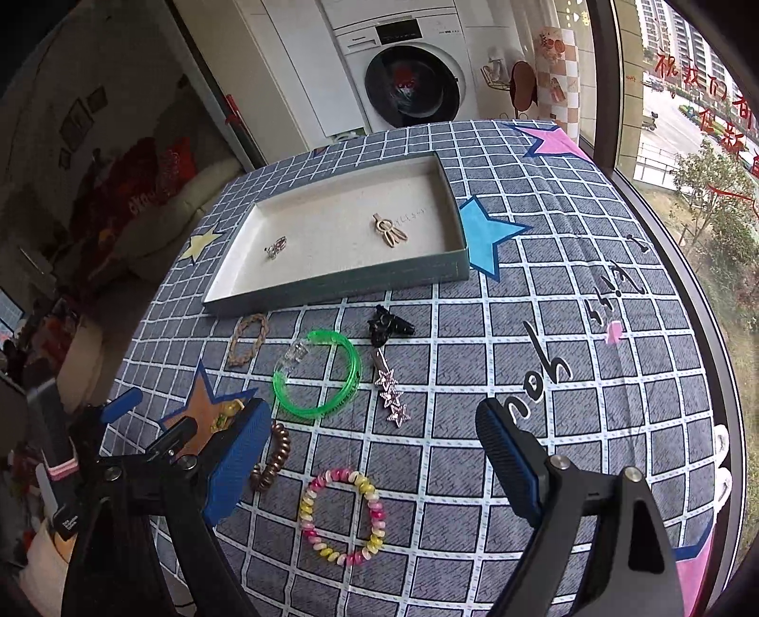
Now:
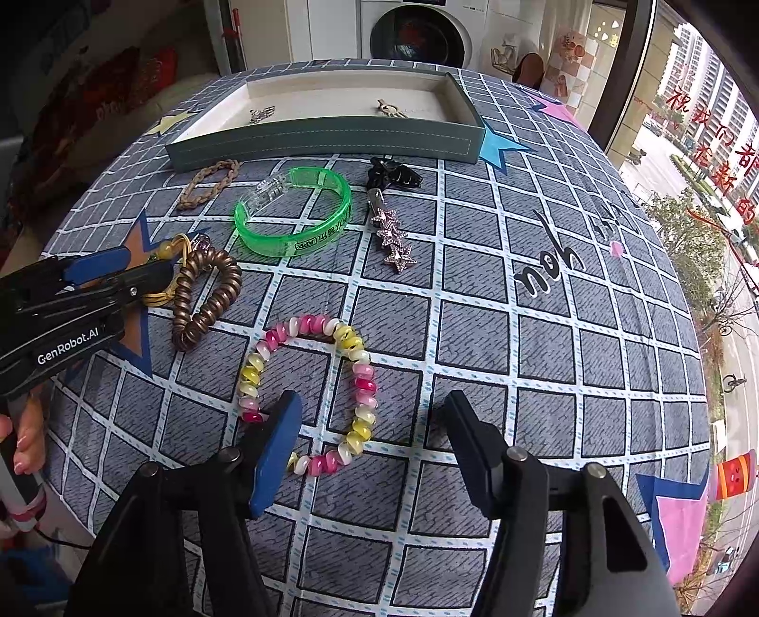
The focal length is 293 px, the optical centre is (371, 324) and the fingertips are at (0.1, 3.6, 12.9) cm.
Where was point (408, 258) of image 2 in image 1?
[405, 415]
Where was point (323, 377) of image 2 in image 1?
[352, 506]
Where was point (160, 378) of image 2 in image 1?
[246, 504]
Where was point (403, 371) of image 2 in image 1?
[403, 501]
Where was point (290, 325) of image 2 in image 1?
[326, 476]
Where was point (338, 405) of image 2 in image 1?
[363, 523]
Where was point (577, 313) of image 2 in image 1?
[555, 431]
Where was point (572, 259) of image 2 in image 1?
[559, 370]
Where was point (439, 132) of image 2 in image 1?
[428, 263]
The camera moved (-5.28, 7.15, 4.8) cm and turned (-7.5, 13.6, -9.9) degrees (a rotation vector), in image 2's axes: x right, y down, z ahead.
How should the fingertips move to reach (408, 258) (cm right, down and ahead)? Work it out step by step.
Match in image 1: (405, 415)
Lens distortion: small
With the camera's turn undone = (405, 415) rotated by (7.5, -13.6, 9.9) degrees = (323, 373)
Disparity in y = 373 - 258 = 115 px
Pixels from centre = 373 - 324 = 49 px
Depth = (focal length · move down - pixels from centre · move ahead) / disparity = (293 · 7.15 - 49 · 4.8) / 115 = (2094.95 - 235.2) / 115 = 1859.75 / 115 = 16.2 cm
Right of the camera = (x - centre x) · depth / focal length = (408 - 371) · 16.2 / 293 = 2.0 cm
Down from the camera = (y - centre y) · depth / focal length = (258 - 324) · 16.2 / 293 = -3.6 cm
From the fingertips = (right, down, depth) - fingertips = (2.0, -3.6, 16.2) - (0.1, 3.6, 12.9) = (1.9, -7.2, 3.3) cm
Would the fingertips close on that exact spot? no
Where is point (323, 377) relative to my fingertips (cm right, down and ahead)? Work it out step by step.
Match in image 1: (352, 506)
Lens distortion: too large to triangulate
Estimated depth ≈ 12.9 cm
Right of the camera = (x - centre x) · depth / focal length = (323 - 371) · 12.9 / 293 = -2.1 cm
Down from the camera = (y - centre y) · depth / focal length = (377 - 324) · 12.9 / 293 = 2.3 cm
From the fingertips = (right, down, depth) - fingertips = (-2.1, 2.3, 12.9) - (0.1, 3.6, 12.9) = (-2.2, -1.3, 0.0) cm
Would the fingertips close on that exact spot? maybe
